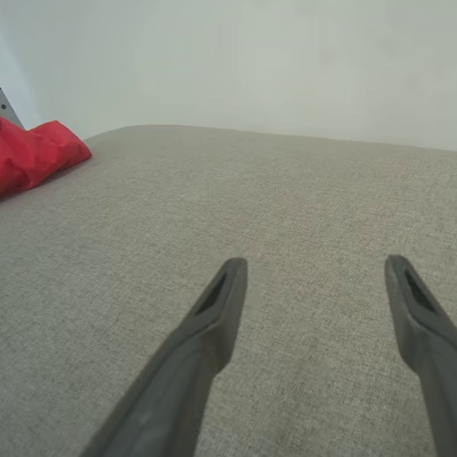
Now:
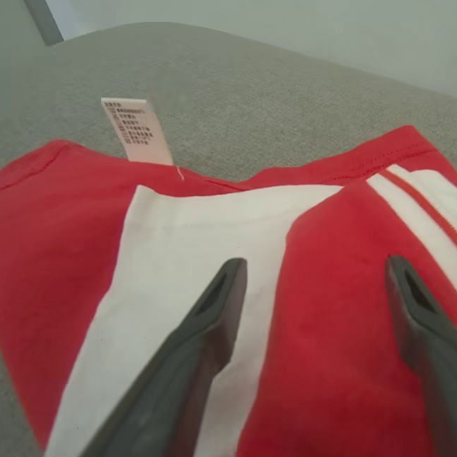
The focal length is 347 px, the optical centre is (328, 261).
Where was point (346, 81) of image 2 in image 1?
[283, 143]
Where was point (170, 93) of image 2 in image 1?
[161, 169]
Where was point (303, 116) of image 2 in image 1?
[258, 168]
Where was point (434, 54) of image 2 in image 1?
[348, 114]
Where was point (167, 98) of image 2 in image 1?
[160, 172]
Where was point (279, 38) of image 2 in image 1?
[227, 121]
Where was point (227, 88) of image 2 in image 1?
[201, 160]
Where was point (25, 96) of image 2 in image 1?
[50, 187]
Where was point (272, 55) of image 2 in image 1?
[227, 134]
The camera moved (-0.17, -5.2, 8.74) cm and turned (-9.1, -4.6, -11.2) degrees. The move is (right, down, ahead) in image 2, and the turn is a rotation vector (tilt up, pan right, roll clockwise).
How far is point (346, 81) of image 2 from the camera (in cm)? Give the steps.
Match in image 1: (283, 143)
Lens distortion: small
With the camera's turn undone = (283, 143) rotated by (9.1, 4.6, 11.2) degrees = (340, 74)
Parallax in y = 74 - 81 = -7 px, too small to triangulate
Depth by eye: about 25.6 cm
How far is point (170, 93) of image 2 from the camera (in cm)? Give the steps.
Match in image 1: (161, 169)
Lens distortion: small
With the camera's turn undone = (161, 169) rotated by (9.1, 4.6, 11.2) degrees = (211, 82)
Parallax in x = 211 - 170 = 41 px
Pixels from centre = 211 - 328 = -117 px
Depth = (focal length * move right - pixels from centre * move ahead) / parallax = (347 * (-0.17) - (-117) * 8.74) / 41 = (-58.99 - (-1022.58)) / 41 = 963.59 / 41 = 23.5 cm
